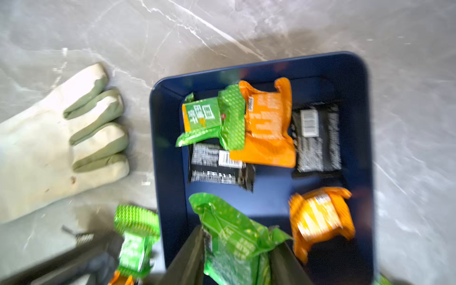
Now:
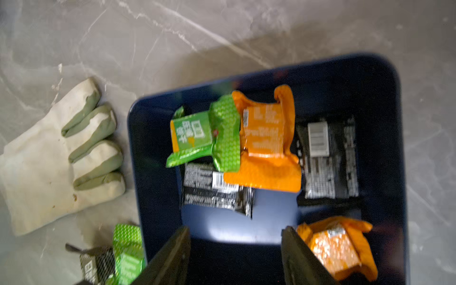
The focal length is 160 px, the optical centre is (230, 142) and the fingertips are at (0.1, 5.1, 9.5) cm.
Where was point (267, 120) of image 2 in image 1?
[269, 106]
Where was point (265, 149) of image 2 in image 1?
[266, 130]
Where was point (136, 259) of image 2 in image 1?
[138, 237]
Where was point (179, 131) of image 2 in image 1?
[191, 114]
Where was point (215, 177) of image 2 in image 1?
[221, 155]
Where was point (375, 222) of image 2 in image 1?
[353, 190]
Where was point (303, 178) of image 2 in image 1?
[297, 155]
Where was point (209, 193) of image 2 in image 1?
[215, 170]
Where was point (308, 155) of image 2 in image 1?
[301, 136]
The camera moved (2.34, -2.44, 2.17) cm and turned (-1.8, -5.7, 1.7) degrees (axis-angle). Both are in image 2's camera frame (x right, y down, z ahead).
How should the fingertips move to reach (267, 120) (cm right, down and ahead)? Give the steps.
In image 1: (269, 106)
Lens distortion: small
Without the rotation = (269, 106) rotated by (1.8, 5.7, -1.7) degrees = (286, 98)
Parallax in y = 98 − 120 = -22 px
Pixels from centre = 98 − 142 = -44 px
Depth = (focal length × move down − pixels from centre × move ahead) ÷ parallax = (160 × (-2.44) − (-44) × 2.17) ÷ (-22) = (-390.4 − (-95.48)) ÷ (-22) = -294.92 ÷ (-22) = 13.4 cm
Right of the camera = (x − centre x) × depth ÷ focal length = (267 − 230) × 13.4 ÷ 160 = 3.1 cm
Down from the camera = (y − centre y) × depth ÷ focal length = (120 − 142) × 13.4 ÷ 160 = -1.8 cm
Offset = (right, down, depth) − fingertips = (3.1, -1.8, 13.4) − (0.1, 5.1, 9.5) = (3.0, -6.9, 3.9) cm
Between the fingers? no
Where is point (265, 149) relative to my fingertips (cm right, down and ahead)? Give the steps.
In image 1: (266, 130)
Lens distortion: small, but non-square pixels can throw off triangulation
Depth ≈ 14.6 cm
Right of the camera ≈ 3.1 cm
Down from the camera ≈ 0.5 cm
Offset = (right, down, depth) − fingertips = (3.1, 0.5, 14.6) − (0.1, 5.1, 9.5) = (3.0, -4.6, 5.1) cm
Between the fingers? no
